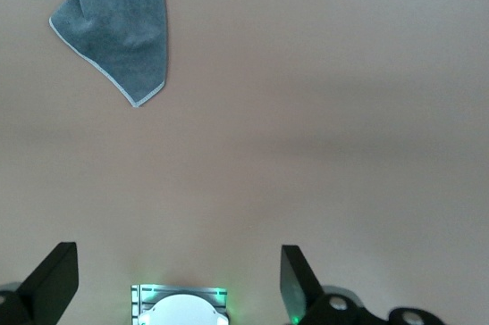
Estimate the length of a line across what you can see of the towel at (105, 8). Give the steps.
True size ≈ 15.5 cm
Endpoints: (58, 8), (164, 8)
Size in the image = 164 − 58 = 106 px
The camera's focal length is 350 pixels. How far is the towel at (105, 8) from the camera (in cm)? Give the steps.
Distance = focal length × true size ÷ size in the image = 350 × 15.5 ÷ 106 = 51.2 cm
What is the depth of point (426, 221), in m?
0.636
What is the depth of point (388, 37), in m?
0.520
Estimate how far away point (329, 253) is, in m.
0.663
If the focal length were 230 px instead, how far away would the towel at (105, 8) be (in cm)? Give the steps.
Distance = focal length × true size ÷ size in the image = 230 × 15.5 ÷ 106 = 33.6 cm
